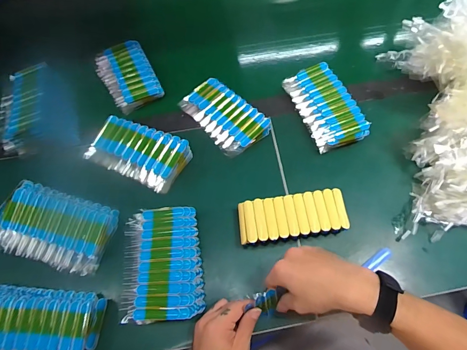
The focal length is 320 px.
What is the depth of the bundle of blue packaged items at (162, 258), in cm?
46.5
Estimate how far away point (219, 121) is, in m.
0.56
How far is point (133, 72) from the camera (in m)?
0.61
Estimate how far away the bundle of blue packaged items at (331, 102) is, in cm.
57.2
